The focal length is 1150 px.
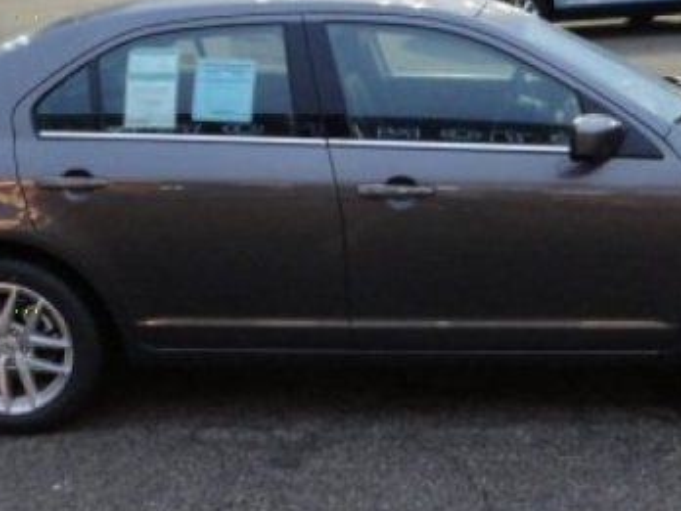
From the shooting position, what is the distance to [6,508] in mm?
3635

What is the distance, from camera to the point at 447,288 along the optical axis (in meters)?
3.84

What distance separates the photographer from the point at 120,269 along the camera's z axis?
393 cm

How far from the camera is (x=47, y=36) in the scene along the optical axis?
410 cm

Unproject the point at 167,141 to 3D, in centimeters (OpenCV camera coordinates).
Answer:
(-58, -38, 389)

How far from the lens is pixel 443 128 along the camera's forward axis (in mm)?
3834

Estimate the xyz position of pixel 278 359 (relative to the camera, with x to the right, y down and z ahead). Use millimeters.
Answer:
(-210, 356, 4018)

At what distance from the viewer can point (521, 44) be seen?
3.90m

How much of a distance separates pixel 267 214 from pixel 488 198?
28.8 inches

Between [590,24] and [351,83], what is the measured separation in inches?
479

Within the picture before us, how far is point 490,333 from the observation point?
388cm

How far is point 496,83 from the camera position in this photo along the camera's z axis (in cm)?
385

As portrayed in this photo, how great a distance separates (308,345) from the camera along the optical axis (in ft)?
13.1

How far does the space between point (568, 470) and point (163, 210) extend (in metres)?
1.57

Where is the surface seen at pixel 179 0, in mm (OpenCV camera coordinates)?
(-574, -910, 4126)

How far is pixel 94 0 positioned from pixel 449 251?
15.5m

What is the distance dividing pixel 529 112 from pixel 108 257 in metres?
1.49

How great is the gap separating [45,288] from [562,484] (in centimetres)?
184
